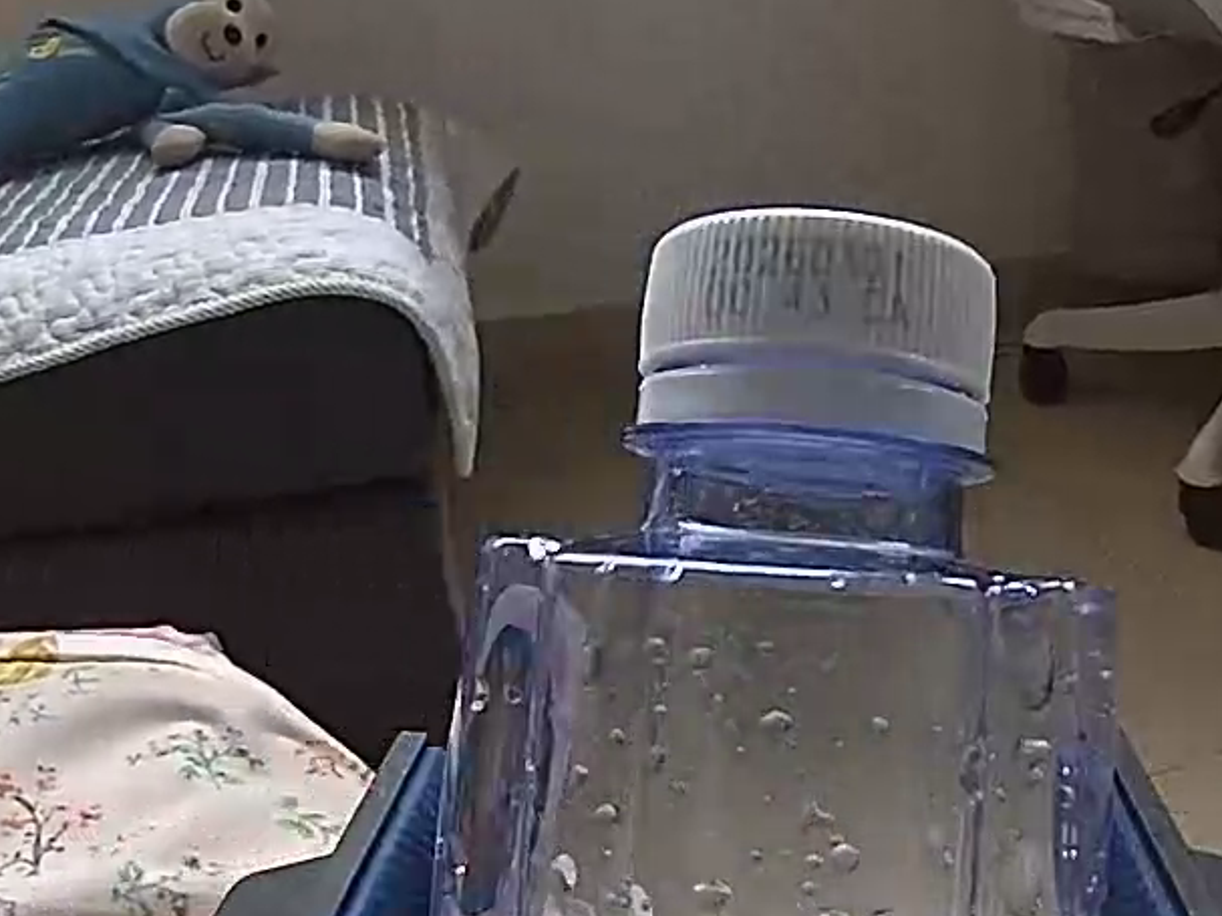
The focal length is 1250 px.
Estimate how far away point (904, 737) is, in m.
0.09
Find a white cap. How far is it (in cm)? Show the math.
Position in the image: (848, 323)
Edges: (642, 308), (993, 339)
Size in pixels = √((993 − 642)² + (339 − 308)²) = 352 px
True size ≈ 3.1 cm
Depth = focal length × true size ÷ size in pixels = 1250 × 3.1 ÷ 352 = 11.0 cm
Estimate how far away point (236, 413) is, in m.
0.62
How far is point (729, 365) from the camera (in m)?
0.11
